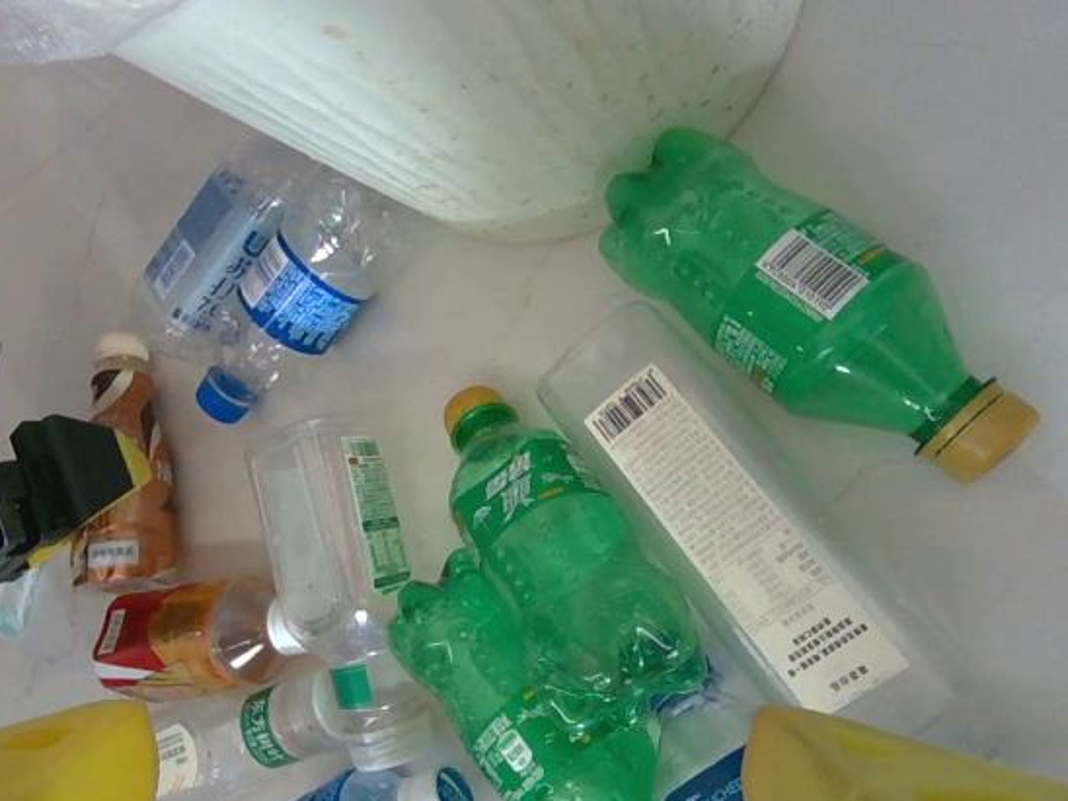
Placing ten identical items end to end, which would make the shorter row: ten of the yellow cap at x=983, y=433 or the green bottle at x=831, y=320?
the yellow cap
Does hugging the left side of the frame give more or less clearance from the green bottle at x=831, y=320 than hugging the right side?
more
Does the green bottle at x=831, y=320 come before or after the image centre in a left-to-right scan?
after
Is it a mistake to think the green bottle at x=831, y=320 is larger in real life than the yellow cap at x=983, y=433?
no
